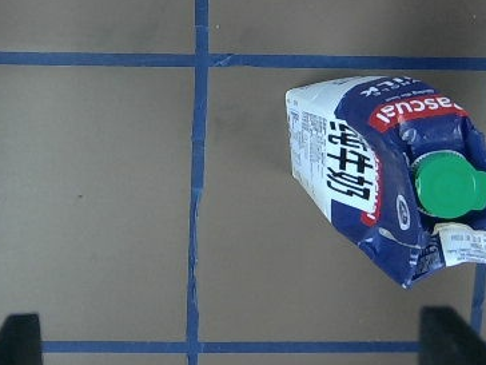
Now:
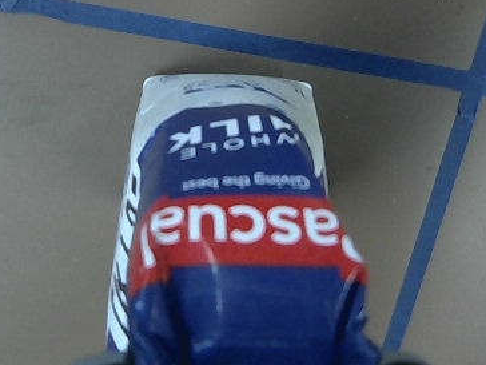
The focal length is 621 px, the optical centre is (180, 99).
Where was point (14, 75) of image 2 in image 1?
[230, 103]
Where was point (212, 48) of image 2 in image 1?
[344, 69]
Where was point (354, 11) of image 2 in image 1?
[423, 34]
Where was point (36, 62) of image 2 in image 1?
[242, 93]
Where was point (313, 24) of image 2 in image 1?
[400, 45]
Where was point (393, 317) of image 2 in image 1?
hidden
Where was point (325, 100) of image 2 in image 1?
hidden
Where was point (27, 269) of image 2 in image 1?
[247, 224]
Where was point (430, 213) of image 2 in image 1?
out of view
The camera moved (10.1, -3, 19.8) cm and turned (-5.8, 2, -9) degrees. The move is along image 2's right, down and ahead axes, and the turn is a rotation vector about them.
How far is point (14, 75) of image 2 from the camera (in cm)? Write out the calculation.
Same point in image 1: (230, 103)
Lens distortion: small
Corrected for the turn = (230, 103) rotated by (5.8, -2, 9) degrees = (212, 46)
Shift in x = 212 - 14 = 198 px
Pixels from centre = 212 - 180 = 32 px
Depth = (focal length · move right - pixels from centre · move ahead) / shift = (621 · 10.1 - 32 · 19.8) / 198 = (6272.1 - 633.6) / 198 = 5638.5 / 198 = 28.5 cm
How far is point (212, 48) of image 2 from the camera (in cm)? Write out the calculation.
Same point in image 1: (344, 69)
Lens distortion: small
Corrected for the turn = (344, 69) rotated by (5.8, -2, 9) degrees = (330, 31)
Shift in x = 330 - 212 = 118 px
Pixels from centre = 330 - 180 = 150 px
Depth = (focal length · move right - pixels from centre · move ahead) / shift = (621 · 10.1 - 150 · 19.8) / 118 = (6272.1 - 2970) / 118 = 3302.1 / 118 = 28.0 cm
